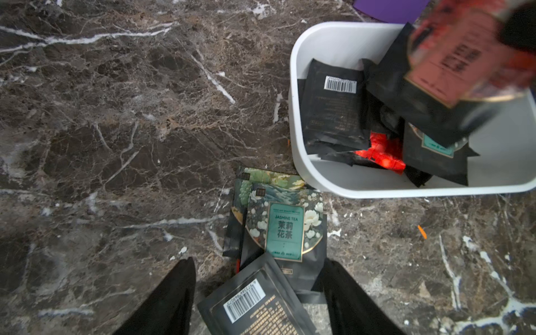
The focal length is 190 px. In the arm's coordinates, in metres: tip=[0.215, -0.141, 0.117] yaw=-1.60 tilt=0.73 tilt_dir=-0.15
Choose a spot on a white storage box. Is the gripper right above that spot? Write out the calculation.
White storage box: pixel (337, 43)
Where the gripper would land: (254, 243)
Offset right in the picture ~ 0.090 m
Offset up in the picture ~ 0.199 m
Picture right, in the arm's axes = (cos(yaw), sin(yaw)) = (cos(-1.60), sin(-1.60)) = (-0.029, -1.000)
Picture up, in the arm's axes = (-sin(yaw), cos(yaw)) = (1.000, -0.029)
Move = offset right * picture right + offset up * picture up = 0.090 * (-0.029, -1.000) + 0.199 * (1.000, -0.029) = (0.196, -0.096) m
Goal = tip + move = (0.215, -0.141) + (0.196, -0.096) = (0.411, -0.237) m
Distance to move = sqrt(0.196**2 + (-0.096)**2) = 0.218 m
Lined up (within 0.02 m)? 0.218 >= 0.02, so no
